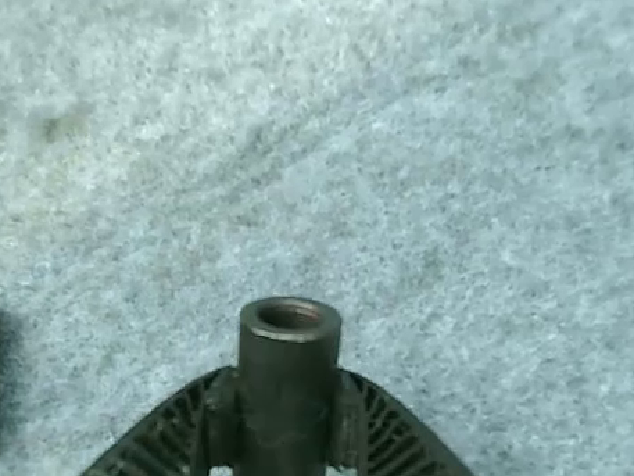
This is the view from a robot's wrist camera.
Which sits closer to the camera, pixel (x=540, y=108) or the held sleeve @ (x=286, y=398), in this frame? Answer: held sleeve @ (x=286, y=398)
Tell me the distance from the viewpoint to pixel (x=396, y=149). Give it in inches. Leave out the unit. Answer: 6.1
At what distance from the camera does pixel (x=489, y=386) appear in inches? Leave out the unit. Answer: 5.8
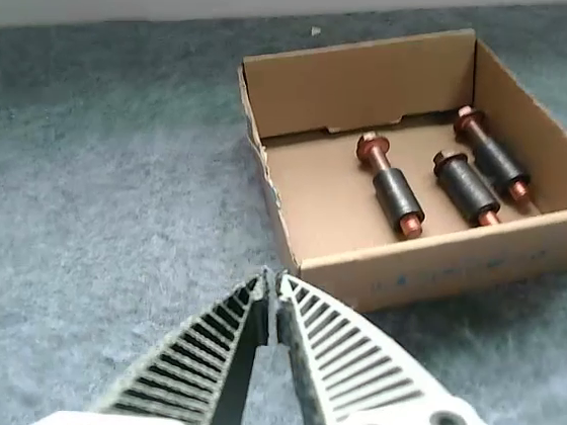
Which sits closer to the camera, pixel (x=317, y=248) or the box @ (x=446, y=262), in this frame? Answer: box @ (x=446, y=262)
Tell me the distance from the viewpoint to pixel (x=475, y=169). Give it in inches. Leave out the unit. Answer: 10.9
At what distance from the camera does pixel (x=81, y=282) appear in inches? Leave out the unit. Answer: 9.3
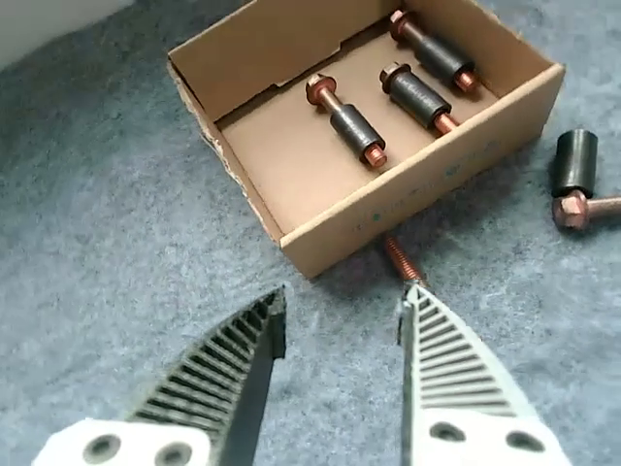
Which sits closer to the camera, pixel (x=196, y=72) or the box wall @ (x=417, y=189), in this frame? Answer: box wall @ (x=417, y=189)
Tell me the distance from the viewpoint to pixel (x=190, y=161). Give it in inches. Leave out the unit. Answer: 11.7
At what distance from the camera does pixel (x=380, y=350) appear in inches? Leave out the unit. Answer: 8.5
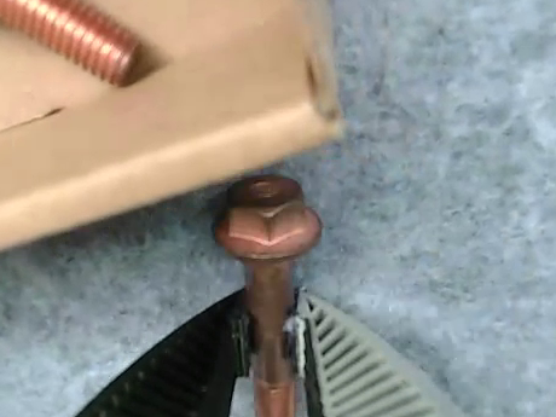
Which sits closer to the camera, pixel (x=100, y=142) or the copper bolt @ (x=266, y=229), in this frame? Answer: pixel (x=100, y=142)
Tell me the distance from the viewpoint to pixel (x=229, y=9). Give it in inches. Leave out the unit. Answer: 3.8
At what distance from the camera does pixel (x=451, y=90) appear in inches? Leave out the unit. Answer: 3.9
